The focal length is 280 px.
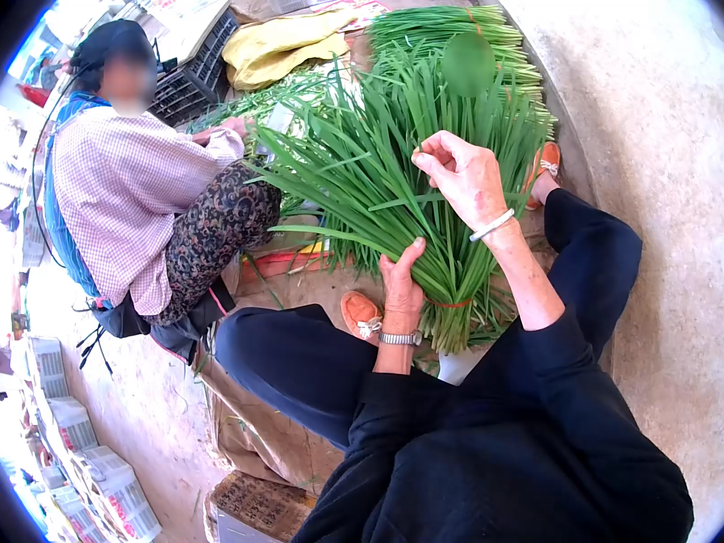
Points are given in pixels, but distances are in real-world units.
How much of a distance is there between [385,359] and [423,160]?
0.273 metres

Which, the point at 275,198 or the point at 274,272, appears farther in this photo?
the point at 274,272

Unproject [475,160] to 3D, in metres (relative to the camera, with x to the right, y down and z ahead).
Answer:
(0.112, -0.112, 0.247)

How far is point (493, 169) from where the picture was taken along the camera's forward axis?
253 mm

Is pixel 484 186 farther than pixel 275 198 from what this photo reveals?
No

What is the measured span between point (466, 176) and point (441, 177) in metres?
0.028

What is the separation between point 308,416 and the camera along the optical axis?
34.7 cm

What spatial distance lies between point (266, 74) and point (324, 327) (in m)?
0.932

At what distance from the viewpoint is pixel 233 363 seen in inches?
12.69

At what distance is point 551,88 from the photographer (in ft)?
1.844

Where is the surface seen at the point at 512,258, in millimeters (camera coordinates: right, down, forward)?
(152, -13, 252)

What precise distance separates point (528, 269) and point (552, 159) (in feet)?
2.087

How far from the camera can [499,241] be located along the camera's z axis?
253 millimetres

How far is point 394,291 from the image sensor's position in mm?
390

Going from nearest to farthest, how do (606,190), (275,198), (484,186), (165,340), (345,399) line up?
(484,186) → (345,399) → (275,198) → (606,190) → (165,340)

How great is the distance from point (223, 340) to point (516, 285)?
36.2 centimetres

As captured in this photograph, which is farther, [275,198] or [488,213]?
[275,198]

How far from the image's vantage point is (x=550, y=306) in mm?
252

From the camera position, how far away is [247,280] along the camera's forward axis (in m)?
0.809

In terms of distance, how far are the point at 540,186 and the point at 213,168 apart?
0.782 meters

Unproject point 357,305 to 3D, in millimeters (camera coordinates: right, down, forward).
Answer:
(-12, 90, 724)

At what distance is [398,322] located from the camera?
1.292 ft

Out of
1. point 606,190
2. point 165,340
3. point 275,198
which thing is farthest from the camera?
point 165,340
